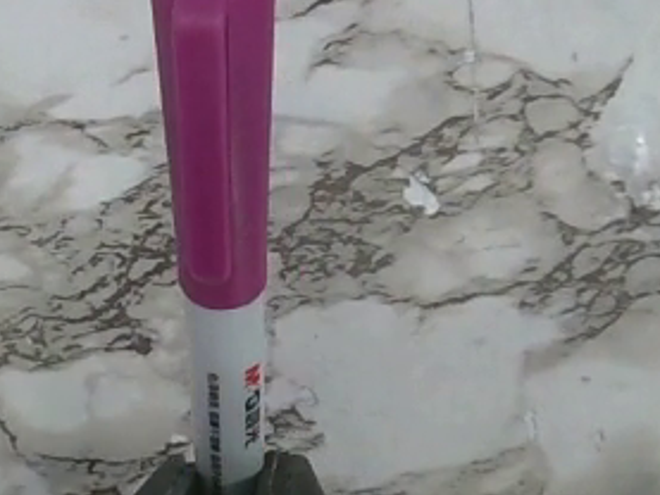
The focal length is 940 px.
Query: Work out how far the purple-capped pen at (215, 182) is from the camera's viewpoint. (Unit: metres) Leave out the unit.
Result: 0.100
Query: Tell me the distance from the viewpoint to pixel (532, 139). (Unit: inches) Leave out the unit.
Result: 8.5
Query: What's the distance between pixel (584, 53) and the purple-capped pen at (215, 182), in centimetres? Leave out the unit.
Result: 14.2
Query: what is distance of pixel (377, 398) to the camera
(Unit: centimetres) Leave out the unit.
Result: 20.4
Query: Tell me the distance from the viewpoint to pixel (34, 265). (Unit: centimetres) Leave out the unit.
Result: 18.9
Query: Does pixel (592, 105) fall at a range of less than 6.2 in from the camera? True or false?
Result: False.
